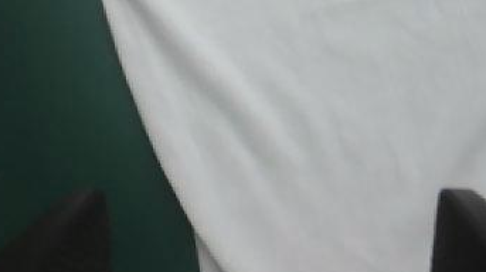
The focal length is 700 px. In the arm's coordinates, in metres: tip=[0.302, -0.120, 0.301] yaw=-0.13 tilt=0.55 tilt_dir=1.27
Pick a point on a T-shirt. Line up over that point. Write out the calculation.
T-shirt: pixel (388, 31)
Where the gripper would land: (228, 201)
Error right in the picture ≈ 0.085 m
Error up in the picture ≈ 0.083 m
Picture right, in the arm's axes = (cos(yaw), sin(yaw)) = (cos(-0.13), sin(-0.13)) = (0.992, -0.130)
Picture up, in the arm's axes = (-sin(yaw), cos(yaw)) = (0.130, 0.992)
Move = error right × picture right + error up × picture up = 0.085 × (0.992, -0.130) + 0.083 × (0.130, 0.992) = (0.095, 0.071) m
New position = tip + move = (0.302, -0.120) + (0.095, 0.071) = (0.397, -0.049) m
Length of the move = √(0.095² + 0.071²) = 0.119 m
Lined up before the move (within 0.02 m)? 0.119 ≥ 0.02, so no
